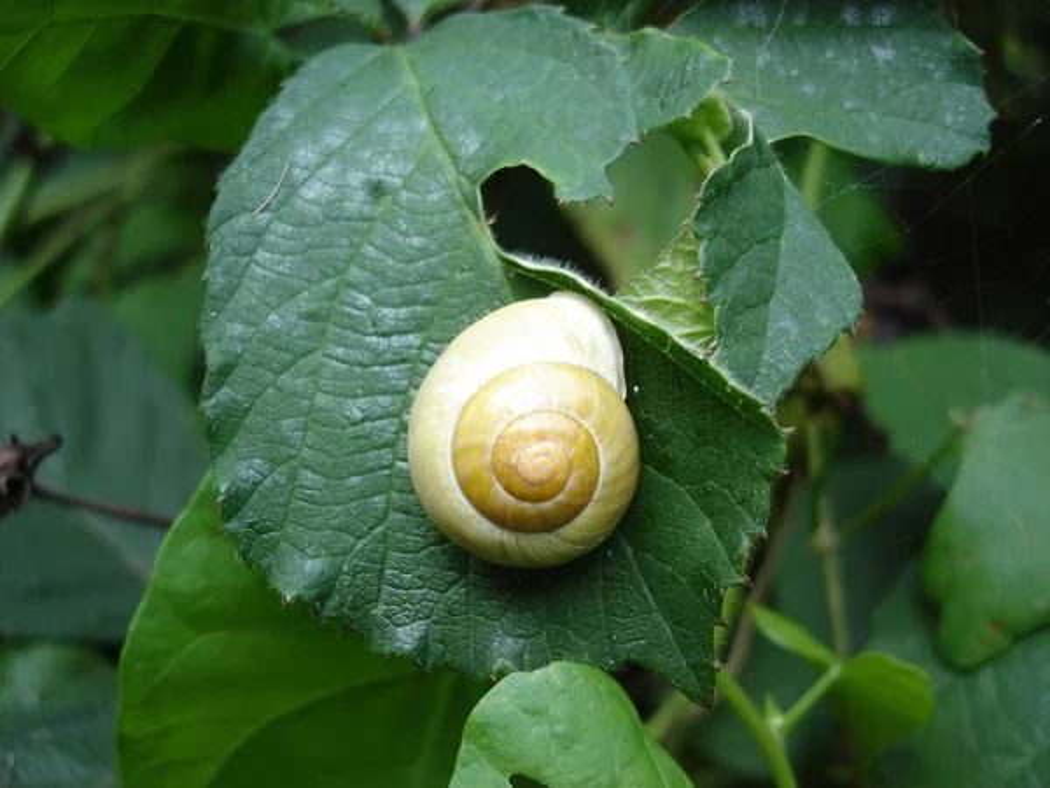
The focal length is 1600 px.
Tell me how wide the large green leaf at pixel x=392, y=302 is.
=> 5.0 cm
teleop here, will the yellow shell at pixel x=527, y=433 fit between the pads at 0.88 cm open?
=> no
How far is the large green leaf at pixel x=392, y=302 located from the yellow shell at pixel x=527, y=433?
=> 1.5 cm
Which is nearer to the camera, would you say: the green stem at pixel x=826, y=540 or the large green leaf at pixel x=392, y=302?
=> the large green leaf
